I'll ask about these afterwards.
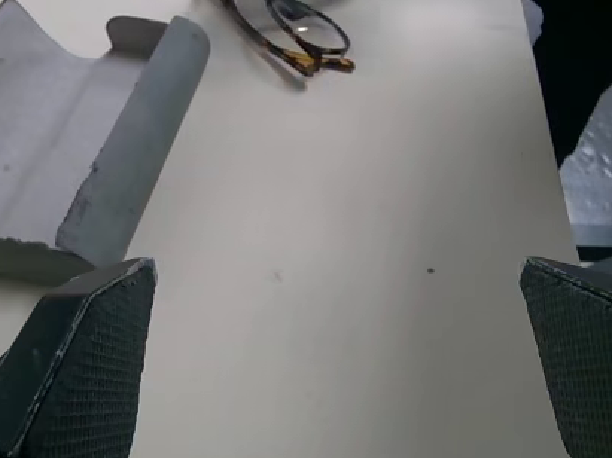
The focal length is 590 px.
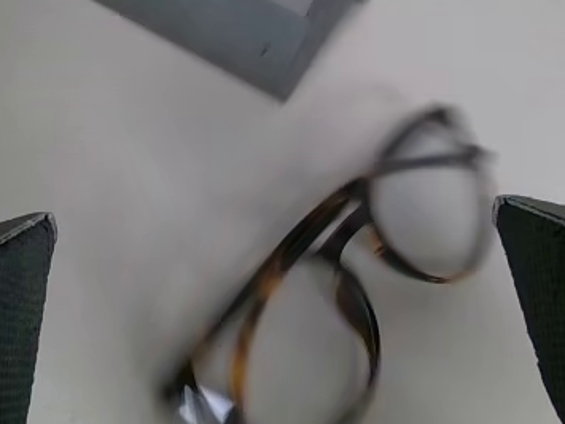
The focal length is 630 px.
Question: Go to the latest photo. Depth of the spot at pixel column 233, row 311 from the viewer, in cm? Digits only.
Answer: 17.5

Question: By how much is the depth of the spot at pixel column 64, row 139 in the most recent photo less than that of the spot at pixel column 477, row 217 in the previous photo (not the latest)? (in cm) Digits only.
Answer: 5.8

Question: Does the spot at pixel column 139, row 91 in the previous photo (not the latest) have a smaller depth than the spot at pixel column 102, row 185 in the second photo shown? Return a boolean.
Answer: False

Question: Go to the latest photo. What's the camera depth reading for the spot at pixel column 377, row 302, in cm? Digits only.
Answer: 18.3

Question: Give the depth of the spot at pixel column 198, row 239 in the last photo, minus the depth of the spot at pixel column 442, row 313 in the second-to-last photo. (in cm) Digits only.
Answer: -3.8

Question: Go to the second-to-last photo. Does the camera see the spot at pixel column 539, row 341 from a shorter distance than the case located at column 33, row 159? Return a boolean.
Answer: True

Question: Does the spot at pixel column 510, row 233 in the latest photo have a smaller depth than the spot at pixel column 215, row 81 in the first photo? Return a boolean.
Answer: True

